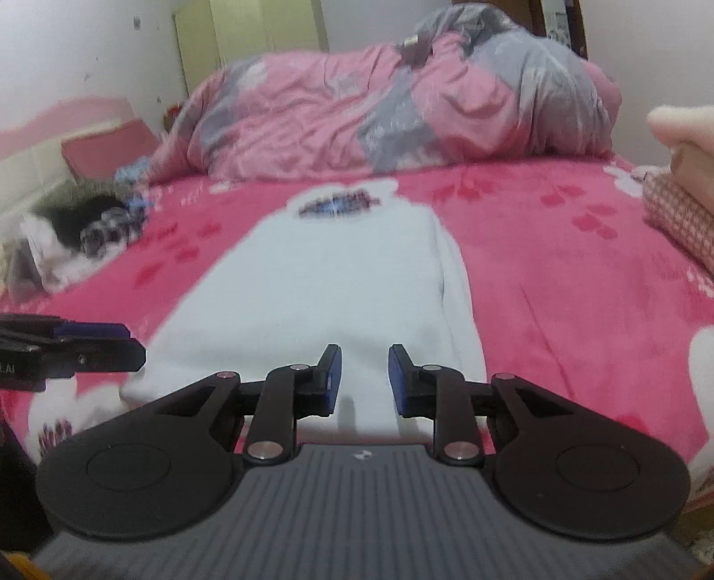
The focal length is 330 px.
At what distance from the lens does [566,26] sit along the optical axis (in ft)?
8.633

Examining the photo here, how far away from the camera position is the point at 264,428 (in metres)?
0.063

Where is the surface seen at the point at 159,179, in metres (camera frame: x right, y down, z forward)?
(-0.805, -0.383, 1.106)

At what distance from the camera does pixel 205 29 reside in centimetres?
166.0

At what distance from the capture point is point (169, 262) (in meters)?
0.449

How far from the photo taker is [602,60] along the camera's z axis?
1.159m

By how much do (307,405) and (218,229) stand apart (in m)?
0.523

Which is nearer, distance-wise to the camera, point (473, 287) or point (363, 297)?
point (363, 297)

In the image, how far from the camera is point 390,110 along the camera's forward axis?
62.2 centimetres

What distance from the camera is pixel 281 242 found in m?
0.345

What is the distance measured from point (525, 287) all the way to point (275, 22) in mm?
2359

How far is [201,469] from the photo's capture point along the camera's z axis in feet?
0.156

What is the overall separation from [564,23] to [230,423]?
476.5 centimetres

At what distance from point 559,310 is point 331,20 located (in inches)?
105.85

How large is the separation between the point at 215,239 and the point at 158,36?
2240 mm

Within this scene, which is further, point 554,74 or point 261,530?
point 554,74

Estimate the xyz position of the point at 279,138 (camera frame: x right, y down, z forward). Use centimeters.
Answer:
(-20.5, -33.9, 75.9)

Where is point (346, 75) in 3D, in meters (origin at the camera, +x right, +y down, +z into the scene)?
(-0.045, -0.568, 0.827)

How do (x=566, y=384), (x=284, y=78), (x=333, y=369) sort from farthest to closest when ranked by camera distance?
1. (x=284, y=78)
2. (x=566, y=384)
3. (x=333, y=369)

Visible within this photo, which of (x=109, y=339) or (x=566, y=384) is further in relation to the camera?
(x=566, y=384)

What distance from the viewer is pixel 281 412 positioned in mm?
69

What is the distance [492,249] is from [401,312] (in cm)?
17.5

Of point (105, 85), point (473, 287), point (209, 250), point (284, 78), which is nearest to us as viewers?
point (473, 287)
